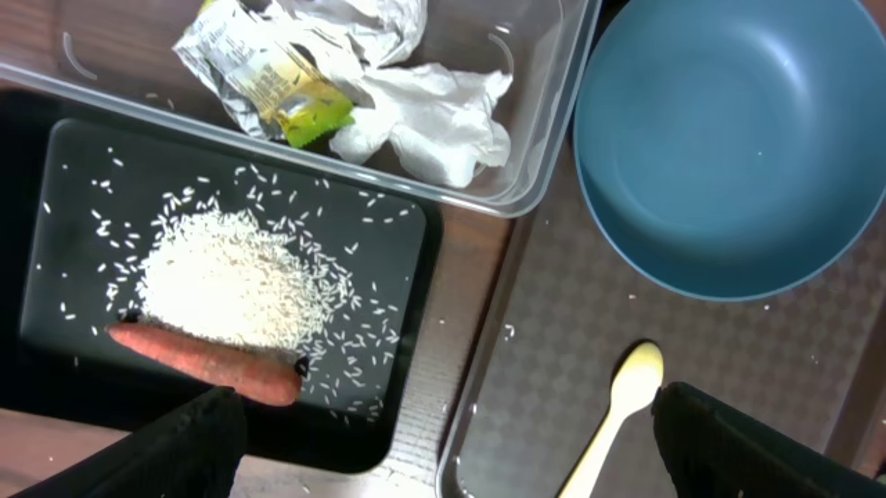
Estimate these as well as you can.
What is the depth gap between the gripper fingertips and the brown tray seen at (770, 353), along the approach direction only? 7.6 inches
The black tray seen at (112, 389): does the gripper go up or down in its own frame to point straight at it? down
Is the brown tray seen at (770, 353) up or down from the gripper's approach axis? down
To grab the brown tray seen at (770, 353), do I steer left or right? right
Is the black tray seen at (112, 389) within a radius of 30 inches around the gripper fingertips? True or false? true
